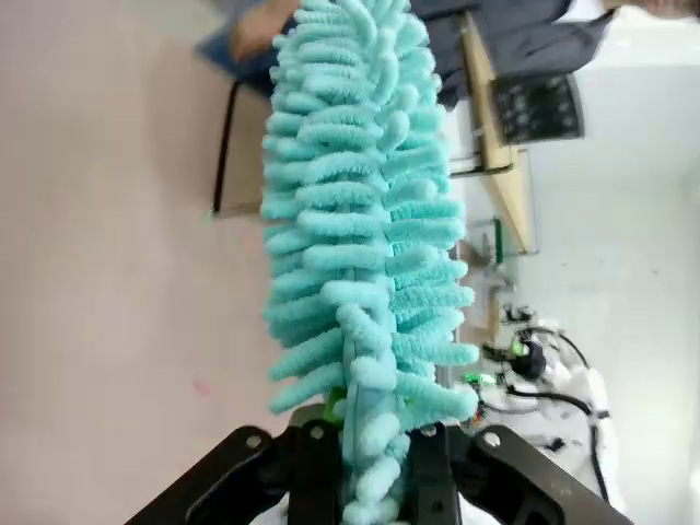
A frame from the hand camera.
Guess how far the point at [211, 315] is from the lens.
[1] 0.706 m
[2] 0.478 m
[2] 0.478 m

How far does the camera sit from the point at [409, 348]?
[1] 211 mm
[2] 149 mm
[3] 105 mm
[3] 105 mm

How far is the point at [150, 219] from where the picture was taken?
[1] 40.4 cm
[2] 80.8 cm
[1] 40.4 cm

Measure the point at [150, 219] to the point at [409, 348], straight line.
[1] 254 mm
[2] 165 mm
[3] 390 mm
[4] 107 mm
[3] 390 mm

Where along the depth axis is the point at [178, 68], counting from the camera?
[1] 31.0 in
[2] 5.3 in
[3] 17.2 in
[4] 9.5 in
[3] 17.2 in

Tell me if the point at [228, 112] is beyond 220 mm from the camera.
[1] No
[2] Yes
[2] Yes

